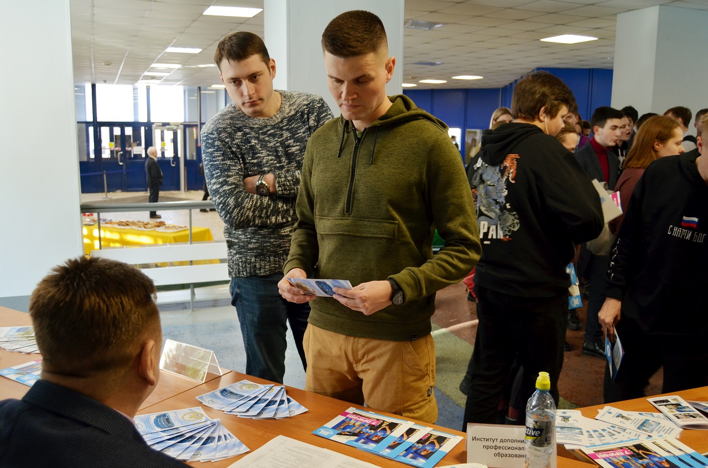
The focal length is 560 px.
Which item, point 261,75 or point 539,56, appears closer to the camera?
point 261,75

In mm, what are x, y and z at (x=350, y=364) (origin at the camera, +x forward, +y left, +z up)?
(1664, 9, -387)

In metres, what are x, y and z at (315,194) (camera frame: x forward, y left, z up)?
(1.74, 0.12, 0.12)

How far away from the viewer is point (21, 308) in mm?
4152

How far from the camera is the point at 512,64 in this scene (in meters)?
13.9

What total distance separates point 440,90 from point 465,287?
1522 cm

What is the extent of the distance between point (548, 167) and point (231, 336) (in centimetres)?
315

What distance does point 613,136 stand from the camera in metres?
4.34

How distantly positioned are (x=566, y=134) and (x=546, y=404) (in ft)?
9.02

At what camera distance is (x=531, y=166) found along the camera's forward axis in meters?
2.25

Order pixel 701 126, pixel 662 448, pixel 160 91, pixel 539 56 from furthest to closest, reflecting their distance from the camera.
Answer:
pixel 160 91 → pixel 539 56 → pixel 701 126 → pixel 662 448

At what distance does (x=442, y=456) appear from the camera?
1.38 m

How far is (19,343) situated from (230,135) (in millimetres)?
1163

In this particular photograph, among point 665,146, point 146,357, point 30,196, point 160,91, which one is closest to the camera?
point 146,357

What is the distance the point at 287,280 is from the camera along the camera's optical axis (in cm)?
159

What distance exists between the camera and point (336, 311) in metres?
1.64

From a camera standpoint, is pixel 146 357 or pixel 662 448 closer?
pixel 146 357

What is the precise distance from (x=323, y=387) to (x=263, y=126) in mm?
1026

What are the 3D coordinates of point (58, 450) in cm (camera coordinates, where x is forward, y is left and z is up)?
(86, 45, -33)

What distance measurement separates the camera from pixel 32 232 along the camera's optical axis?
166 inches

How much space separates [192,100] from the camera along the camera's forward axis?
2105 centimetres

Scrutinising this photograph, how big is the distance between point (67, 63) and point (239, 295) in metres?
2.98

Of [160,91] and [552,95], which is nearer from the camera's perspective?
[552,95]
